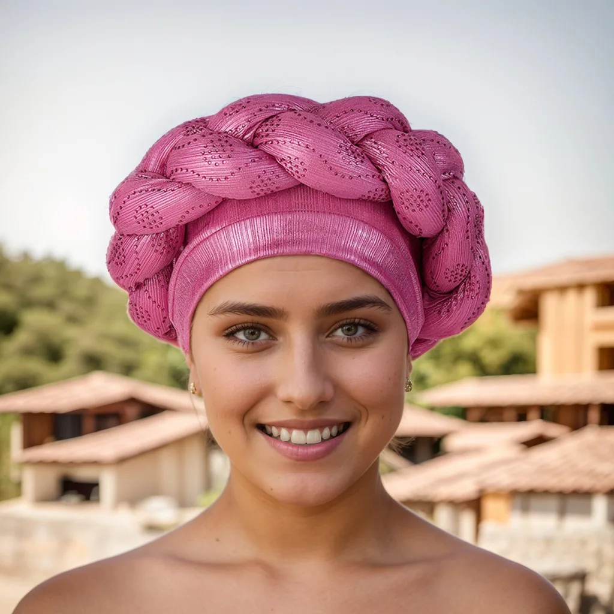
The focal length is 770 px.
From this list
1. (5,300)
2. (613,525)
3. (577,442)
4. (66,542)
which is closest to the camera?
(613,525)

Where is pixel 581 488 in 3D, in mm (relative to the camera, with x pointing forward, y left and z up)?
(10938, -3908, -2578)

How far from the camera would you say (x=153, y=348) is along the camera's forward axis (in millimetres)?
24391

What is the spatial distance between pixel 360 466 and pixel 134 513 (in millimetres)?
15223

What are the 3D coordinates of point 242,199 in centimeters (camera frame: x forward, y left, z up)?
(177, 15, 25)

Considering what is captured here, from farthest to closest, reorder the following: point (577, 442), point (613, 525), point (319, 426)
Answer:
1. point (577, 442)
2. point (613, 525)
3. point (319, 426)

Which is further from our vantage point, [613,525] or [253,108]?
[613,525]

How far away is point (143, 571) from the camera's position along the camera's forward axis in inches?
77.4

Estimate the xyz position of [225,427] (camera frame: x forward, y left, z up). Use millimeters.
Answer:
(1752, 186, -275)

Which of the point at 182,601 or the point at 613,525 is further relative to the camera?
the point at 613,525

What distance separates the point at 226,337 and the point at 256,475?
32 centimetres

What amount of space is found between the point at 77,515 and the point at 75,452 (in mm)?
1336

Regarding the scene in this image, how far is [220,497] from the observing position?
2109mm

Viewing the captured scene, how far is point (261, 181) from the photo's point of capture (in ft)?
5.59

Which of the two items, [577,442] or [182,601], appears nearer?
[182,601]

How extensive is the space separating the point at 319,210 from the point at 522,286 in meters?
14.2

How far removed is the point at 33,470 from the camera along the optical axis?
16766 mm

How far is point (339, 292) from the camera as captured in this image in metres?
1.69

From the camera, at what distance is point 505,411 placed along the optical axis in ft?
55.3

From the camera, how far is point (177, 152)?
70.7 inches

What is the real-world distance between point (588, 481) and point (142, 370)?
50.2 feet

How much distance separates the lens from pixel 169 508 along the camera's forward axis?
16453 mm

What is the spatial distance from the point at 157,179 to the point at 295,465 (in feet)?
2.43
